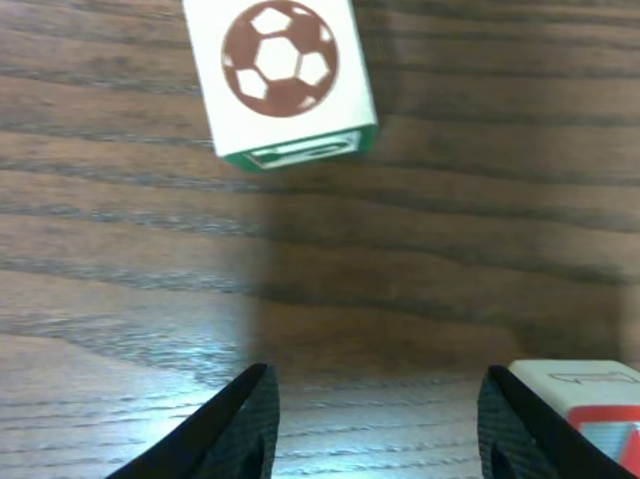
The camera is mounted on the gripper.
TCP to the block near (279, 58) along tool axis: 1.6 cm.
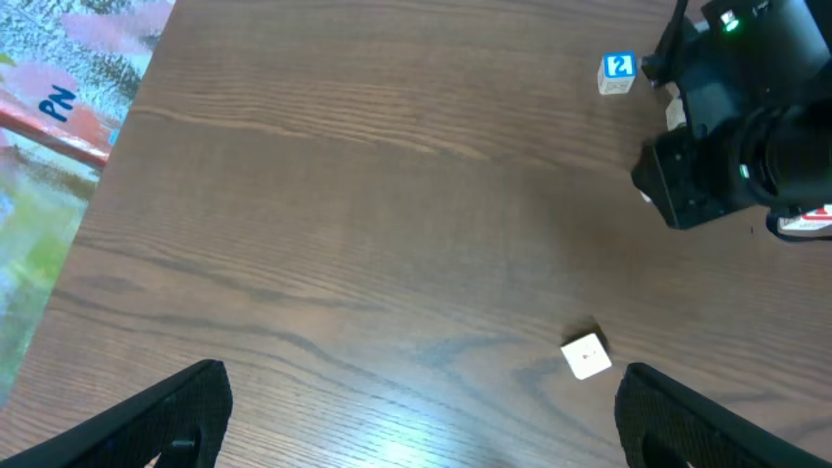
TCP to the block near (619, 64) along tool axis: 39.7 cm.
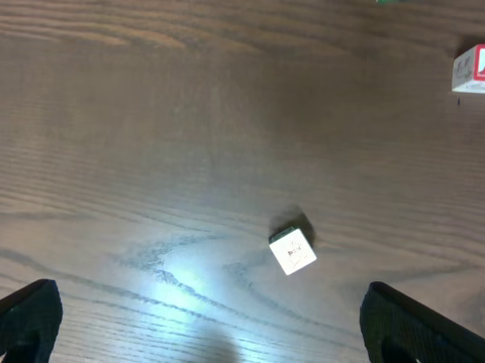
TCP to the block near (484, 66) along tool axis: 20.7 cm.
